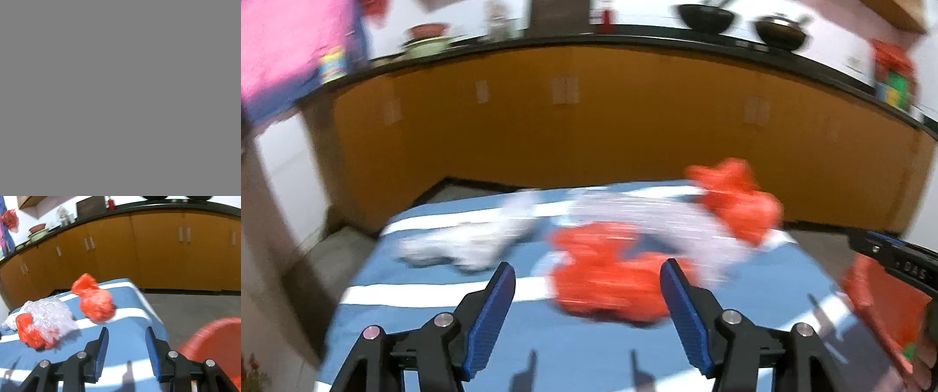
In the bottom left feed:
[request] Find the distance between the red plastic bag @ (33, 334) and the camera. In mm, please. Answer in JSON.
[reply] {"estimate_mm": 204}
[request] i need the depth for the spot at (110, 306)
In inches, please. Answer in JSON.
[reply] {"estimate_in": 9.9}
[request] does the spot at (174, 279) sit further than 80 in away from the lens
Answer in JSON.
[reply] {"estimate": false}
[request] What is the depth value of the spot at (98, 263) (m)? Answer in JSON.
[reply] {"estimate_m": 1.116}
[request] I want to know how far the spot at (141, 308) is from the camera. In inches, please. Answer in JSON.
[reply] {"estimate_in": 11.7}
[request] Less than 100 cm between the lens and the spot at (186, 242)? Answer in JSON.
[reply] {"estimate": true}
